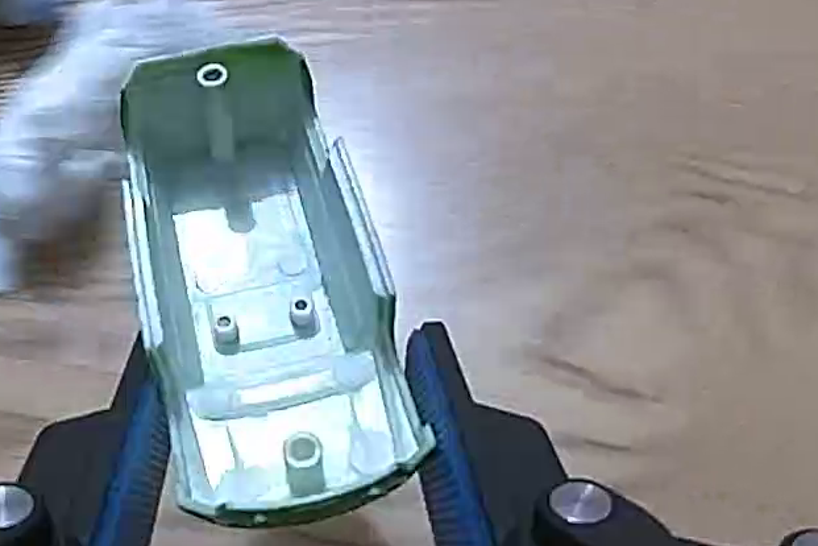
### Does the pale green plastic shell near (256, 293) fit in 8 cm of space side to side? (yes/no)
yes

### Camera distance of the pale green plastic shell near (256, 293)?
11.7 cm

